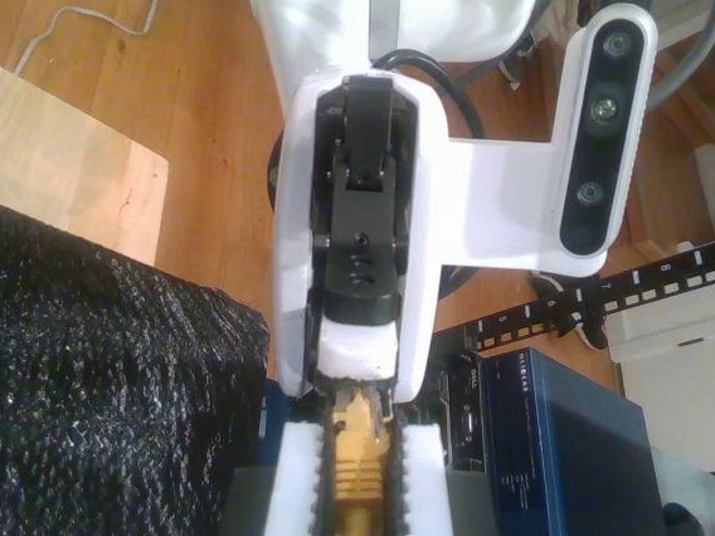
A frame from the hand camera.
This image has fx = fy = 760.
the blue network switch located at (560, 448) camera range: 0.59 m
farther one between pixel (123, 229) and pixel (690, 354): pixel (690, 354)
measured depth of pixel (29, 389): 0.51 m
